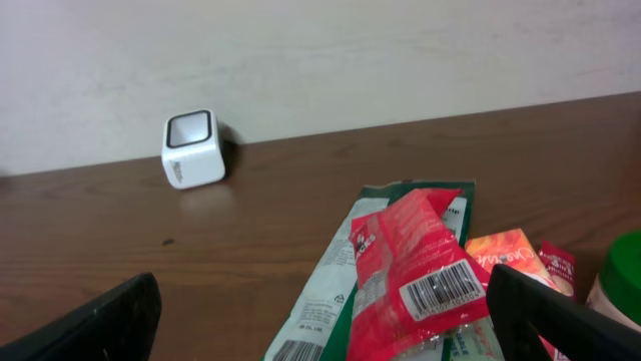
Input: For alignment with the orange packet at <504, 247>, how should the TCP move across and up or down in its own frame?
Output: Right 0.15 m / down 0.09 m.
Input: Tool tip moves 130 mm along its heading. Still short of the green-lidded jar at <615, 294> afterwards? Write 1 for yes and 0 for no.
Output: 0
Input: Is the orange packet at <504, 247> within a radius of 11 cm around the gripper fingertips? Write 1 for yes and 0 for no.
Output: 0
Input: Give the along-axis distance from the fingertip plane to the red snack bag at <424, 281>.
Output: Approx. 0.08 m.
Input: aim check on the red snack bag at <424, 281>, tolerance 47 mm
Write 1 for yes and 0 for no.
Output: 0
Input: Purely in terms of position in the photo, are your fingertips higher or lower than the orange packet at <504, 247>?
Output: Lower.
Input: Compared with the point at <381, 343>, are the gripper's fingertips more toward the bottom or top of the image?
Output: Top.
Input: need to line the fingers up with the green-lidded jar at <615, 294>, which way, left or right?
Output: Right.
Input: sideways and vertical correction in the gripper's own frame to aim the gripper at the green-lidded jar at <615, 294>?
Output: Right 0.17 m / down 0.07 m.
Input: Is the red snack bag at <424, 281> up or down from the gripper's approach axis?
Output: Down.
